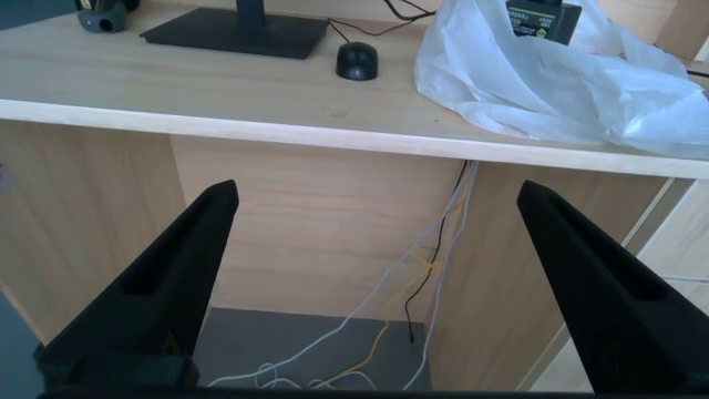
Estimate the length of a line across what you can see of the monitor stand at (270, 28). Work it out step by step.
True span ≈ 21.9 cm
Edges: (176, 18), (324, 34)
Apparent span = √((324 - 176)² + (34 - 18)²) = 149 px
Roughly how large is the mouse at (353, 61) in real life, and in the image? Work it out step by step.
True span ≈ 4.7 cm
Edges: (337, 61), (378, 61)
Apparent span = 378 - 337 = 41 px
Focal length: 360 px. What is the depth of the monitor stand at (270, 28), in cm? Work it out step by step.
Distance from the camera = focal length × true span / apparent span = 360 × 21.9 / 149 = 52.9 cm
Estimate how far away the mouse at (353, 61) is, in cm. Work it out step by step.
Distance from the camera = focal length × true span / apparent span = 360 × 4.7 / 41 = 41.3 cm
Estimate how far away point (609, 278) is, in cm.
8.5
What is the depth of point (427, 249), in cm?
96.1
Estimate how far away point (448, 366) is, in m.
0.908
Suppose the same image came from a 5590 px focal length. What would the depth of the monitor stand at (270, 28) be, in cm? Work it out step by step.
Distance from the camera = focal length × true span / apparent span = 5590 × 21.9 / 149 = 821.6 cm
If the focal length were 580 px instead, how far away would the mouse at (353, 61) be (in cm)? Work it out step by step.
Distance from the camera = focal length × true span / apparent span = 580 × 4.7 / 41 = 66.5 cm
